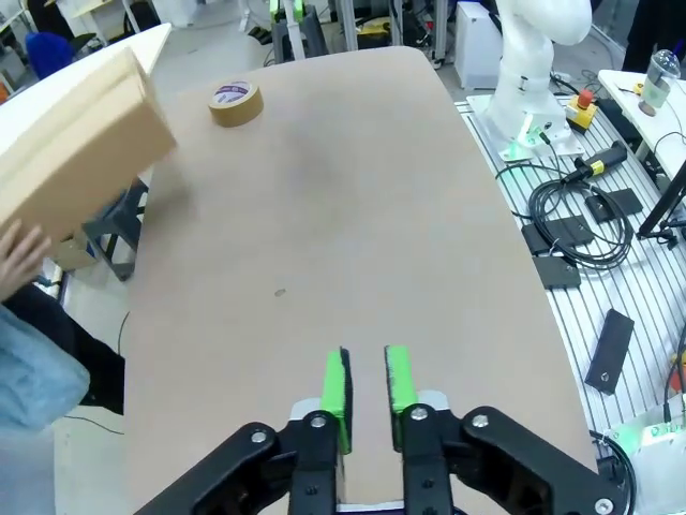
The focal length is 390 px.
The vector from the point at (291, 69) to the slatted metal floor located at (632, 323) has a length of 88.7 cm.
The image puts the slatted metal floor located at (632, 323) at a depth of 56.3 cm.
In terms of distance to the camera, between the point at (502, 226) and the point at (557, 340) the larger belongs to the point at (502, 226).
Between the point at (44, 68) and the point at (611, 145), the one closer to the camera is the point at (611, 145).
